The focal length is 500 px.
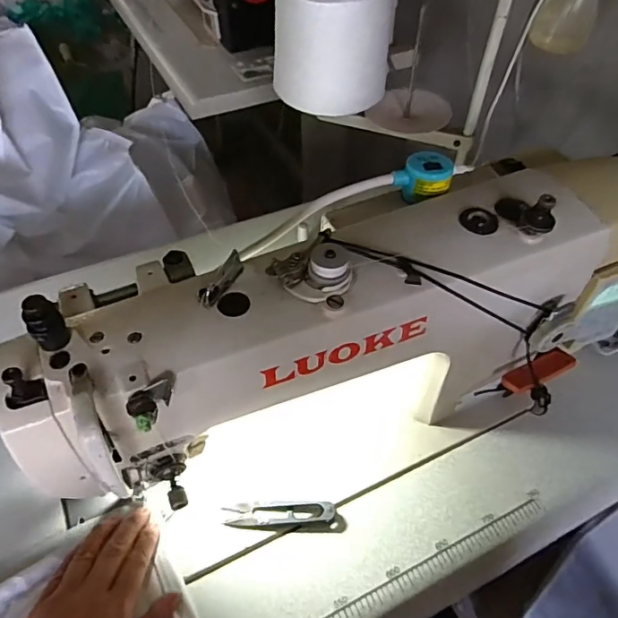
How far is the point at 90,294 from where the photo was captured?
343 mm

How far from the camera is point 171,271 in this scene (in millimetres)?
363

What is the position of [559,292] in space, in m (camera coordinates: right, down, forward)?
(0.213, -0.014, 0.426)

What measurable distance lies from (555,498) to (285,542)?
0.25 metres

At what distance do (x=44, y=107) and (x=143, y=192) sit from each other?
44.1cm

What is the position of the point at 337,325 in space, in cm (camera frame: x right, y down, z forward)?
(1.9, 1.1, 33.0)

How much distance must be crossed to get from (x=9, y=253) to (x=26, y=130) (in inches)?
14.83

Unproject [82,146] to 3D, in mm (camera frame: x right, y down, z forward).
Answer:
(-582, -418, 1286)

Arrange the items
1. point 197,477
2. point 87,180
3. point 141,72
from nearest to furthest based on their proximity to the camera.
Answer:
point 197,477 < point 87,180 < point 141,72

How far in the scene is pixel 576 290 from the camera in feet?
1.42

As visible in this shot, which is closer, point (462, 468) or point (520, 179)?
point (520, 179)

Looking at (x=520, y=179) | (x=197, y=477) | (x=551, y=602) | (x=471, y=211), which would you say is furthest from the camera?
(x=551, y=602)

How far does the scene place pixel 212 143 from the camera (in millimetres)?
2158

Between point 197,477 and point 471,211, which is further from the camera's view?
point 197,477

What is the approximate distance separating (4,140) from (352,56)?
35.53 inches

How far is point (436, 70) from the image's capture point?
105.8cm

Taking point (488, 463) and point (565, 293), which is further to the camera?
point (488, 463)

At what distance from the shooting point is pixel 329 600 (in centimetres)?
41.7

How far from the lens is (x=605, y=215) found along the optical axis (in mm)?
443

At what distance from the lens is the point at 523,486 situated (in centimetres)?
47.1

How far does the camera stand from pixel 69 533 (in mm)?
441

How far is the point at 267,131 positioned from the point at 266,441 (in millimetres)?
1757

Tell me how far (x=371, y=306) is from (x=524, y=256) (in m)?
0.13
